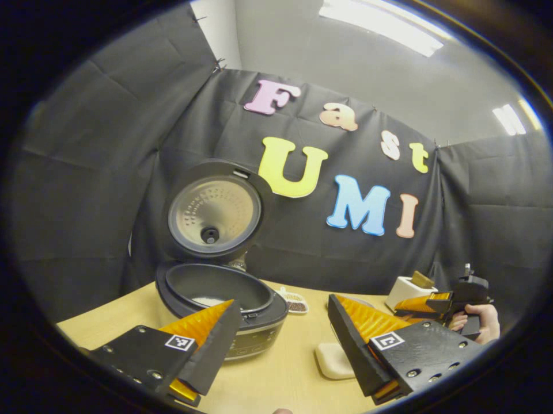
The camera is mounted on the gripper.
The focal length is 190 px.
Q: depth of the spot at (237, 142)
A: 90.7 cm.
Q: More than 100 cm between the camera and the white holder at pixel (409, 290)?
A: No.
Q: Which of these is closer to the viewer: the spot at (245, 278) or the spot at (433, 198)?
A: The spot at (245, 278).
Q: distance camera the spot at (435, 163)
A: 106.0 cm.
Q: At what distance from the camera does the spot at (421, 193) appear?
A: 102.6 cm.
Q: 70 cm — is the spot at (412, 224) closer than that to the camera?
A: No.
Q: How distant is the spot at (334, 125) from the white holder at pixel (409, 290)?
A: 111.3 cm.
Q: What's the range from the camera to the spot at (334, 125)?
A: 100.7 cm.
